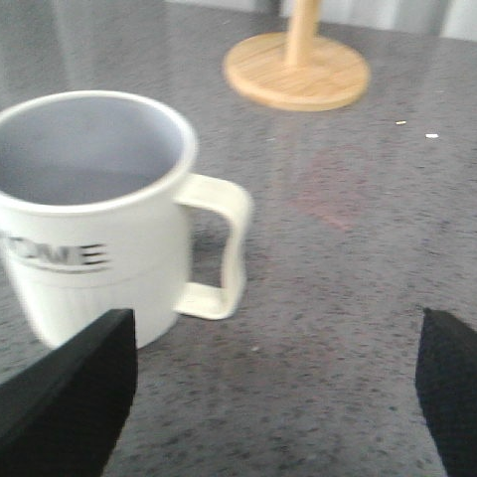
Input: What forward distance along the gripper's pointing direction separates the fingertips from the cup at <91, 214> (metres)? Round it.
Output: 0.06 metres
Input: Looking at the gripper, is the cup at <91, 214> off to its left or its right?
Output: left
